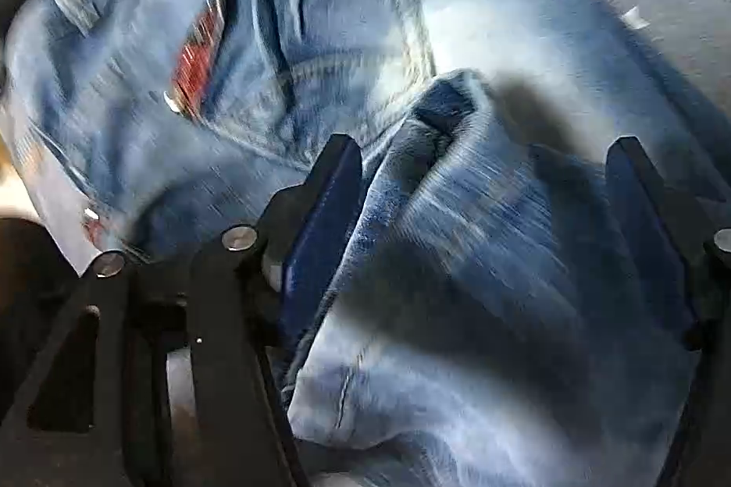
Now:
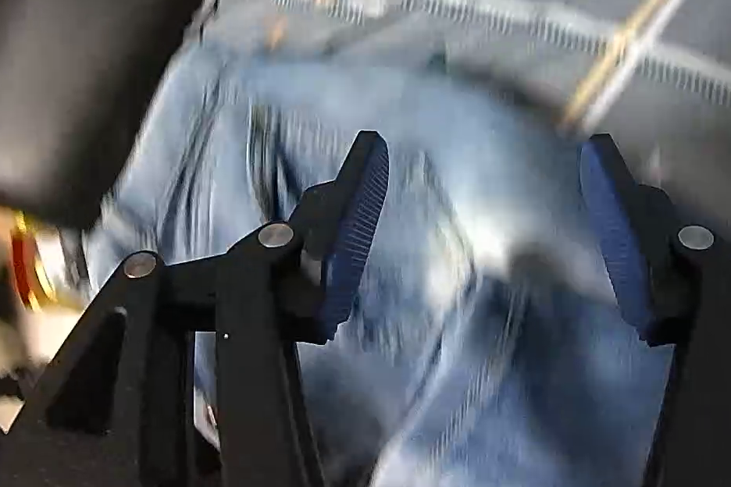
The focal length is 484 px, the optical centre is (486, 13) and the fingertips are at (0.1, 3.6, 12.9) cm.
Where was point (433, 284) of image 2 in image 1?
[383, 80]
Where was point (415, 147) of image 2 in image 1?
out of view
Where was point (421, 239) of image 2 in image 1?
[381, 31]
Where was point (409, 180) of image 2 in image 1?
out of view
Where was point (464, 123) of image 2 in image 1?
out of view
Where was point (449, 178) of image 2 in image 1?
out of view
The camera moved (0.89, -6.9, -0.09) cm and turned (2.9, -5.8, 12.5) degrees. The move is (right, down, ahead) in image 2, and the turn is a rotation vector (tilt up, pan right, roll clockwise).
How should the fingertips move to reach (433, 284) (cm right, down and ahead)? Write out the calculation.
Match in image 1: (383, 80)
Lens distortion: too large to triangulate
Estimated depth: about 17.6 cm
Right of the camera: about -2.2 cm
Down from the camera: about 11.1 cm
Offset = (right, down, depth) - fingertips = (-2.2, 11.1, 17.6) - (0.1, 3.6, 12.9) = (-2.3, 7.5, 4.7) cm
Between the fingers? no
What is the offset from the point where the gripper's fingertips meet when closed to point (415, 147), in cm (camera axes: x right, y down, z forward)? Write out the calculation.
Match in image 1: out of view, so can't triangulate
Estimated depth: about 19.9 cm
Right of the camera: about -3.0 cm
Down from the camera: about 5.7 cm
Offset = (right, down, depth) - fingertips = (-3.0, 5.7, 19.9) - (0.1, 3.6, 12.9) = (-3.1, 2.1, 7.0) cm
Between the fingers? no
